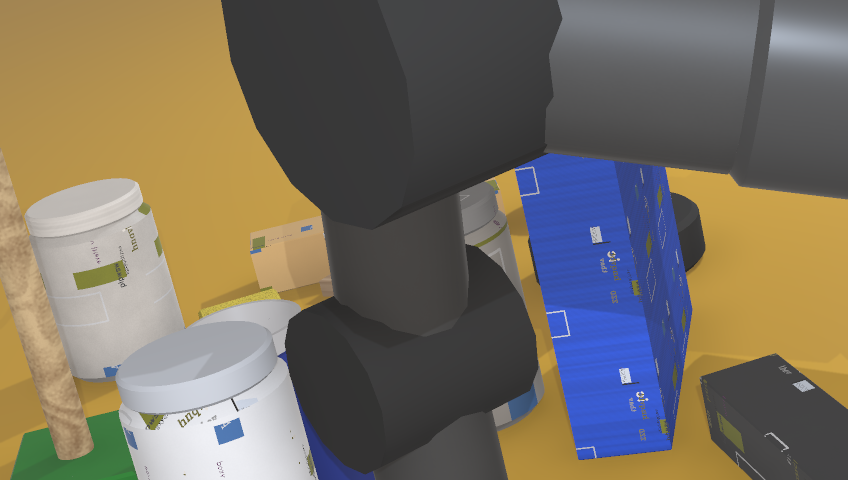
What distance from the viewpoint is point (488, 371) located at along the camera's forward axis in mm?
799

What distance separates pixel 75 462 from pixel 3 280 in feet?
0.397

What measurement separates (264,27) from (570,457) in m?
0.587

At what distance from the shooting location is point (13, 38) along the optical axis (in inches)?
110.42

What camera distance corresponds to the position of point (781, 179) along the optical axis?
1.367 ft

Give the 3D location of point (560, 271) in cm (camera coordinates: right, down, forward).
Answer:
(7.1, 1.6, 93.2)

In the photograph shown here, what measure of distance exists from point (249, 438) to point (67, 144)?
1.220m

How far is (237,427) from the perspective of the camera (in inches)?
32.83

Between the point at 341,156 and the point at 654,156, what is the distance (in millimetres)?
74

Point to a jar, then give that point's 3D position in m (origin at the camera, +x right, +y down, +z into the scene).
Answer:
(103,274), at (-0.220, 0.024, 1.219)

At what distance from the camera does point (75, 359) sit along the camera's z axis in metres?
1.248

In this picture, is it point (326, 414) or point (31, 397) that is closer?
point (326, 414)

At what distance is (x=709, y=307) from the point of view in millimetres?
1132

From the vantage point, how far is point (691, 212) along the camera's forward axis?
3.955 feet

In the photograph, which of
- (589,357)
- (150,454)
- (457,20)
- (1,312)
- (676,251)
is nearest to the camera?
(457,20)

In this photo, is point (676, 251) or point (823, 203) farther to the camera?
point (823, 203)

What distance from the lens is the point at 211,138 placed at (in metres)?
1.870

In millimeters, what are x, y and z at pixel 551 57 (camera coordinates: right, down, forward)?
(29, -42, 405)
